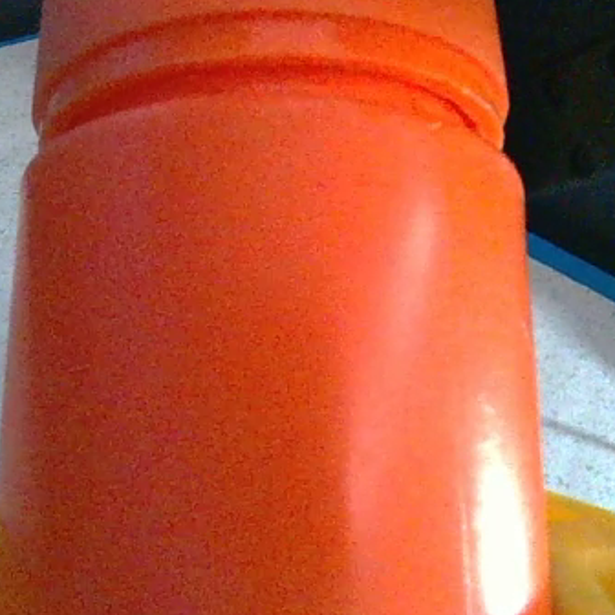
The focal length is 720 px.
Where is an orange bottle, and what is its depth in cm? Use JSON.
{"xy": [271, 310], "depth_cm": 5.1}
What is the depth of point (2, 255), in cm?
46.4
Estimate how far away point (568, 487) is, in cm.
42.7
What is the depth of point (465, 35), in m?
0.059
